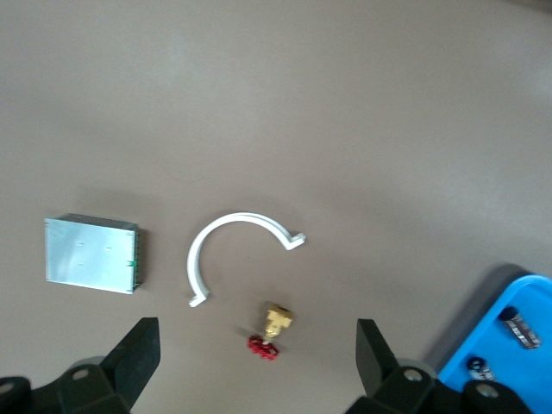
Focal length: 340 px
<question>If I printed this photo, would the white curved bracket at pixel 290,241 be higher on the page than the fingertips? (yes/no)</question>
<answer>Yes.</answer>
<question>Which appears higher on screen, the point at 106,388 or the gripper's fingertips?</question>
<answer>In the image, the gripper's fingertips appear higher than the point at 106,388.</answer>
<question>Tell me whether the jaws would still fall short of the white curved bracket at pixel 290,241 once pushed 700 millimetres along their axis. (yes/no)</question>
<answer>No</answer>
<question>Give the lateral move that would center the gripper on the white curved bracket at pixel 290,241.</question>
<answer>Roughly 26 millimetres to the right.</answer>
